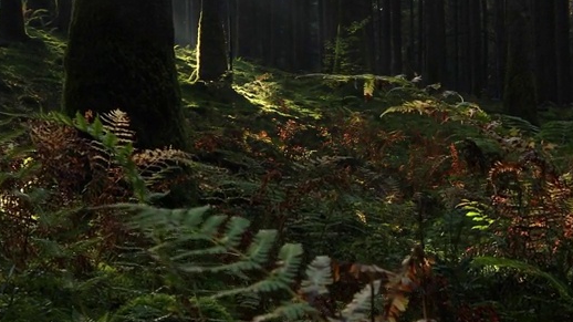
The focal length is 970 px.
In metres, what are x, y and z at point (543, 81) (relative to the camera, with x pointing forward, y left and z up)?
(24.08, -6.50, 2.01)

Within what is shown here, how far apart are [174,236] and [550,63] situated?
80.9 feet

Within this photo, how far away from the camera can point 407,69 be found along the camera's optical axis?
49.5m

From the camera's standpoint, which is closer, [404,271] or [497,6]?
[404,271]

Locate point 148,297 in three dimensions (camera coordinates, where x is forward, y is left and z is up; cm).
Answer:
(419, 59, -58)

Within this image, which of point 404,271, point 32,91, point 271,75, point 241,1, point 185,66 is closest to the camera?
point 404,271

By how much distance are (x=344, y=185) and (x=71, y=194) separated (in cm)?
155

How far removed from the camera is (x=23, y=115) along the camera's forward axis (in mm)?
5787

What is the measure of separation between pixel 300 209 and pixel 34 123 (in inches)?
61.3

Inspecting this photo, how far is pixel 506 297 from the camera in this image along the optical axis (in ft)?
15.3

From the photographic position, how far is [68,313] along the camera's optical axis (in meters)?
4.36

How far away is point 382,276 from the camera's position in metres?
1.93

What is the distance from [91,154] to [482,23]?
34.3 meters

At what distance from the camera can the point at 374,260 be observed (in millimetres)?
4845

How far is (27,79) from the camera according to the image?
15558 mm

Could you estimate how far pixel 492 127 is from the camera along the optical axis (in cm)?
531

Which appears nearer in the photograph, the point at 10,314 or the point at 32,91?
the point at 10,314

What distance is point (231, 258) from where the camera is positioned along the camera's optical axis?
4186 millimetres

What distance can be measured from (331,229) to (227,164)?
7.96 feet

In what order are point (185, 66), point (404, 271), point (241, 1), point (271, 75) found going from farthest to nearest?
point (241, 1) > point (271, 75) > point (185, 66) > point (404, 271)

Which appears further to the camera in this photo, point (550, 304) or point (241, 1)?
point (241, 1)

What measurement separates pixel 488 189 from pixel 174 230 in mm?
3217

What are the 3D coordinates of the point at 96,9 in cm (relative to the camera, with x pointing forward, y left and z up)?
(689, 133, 106)
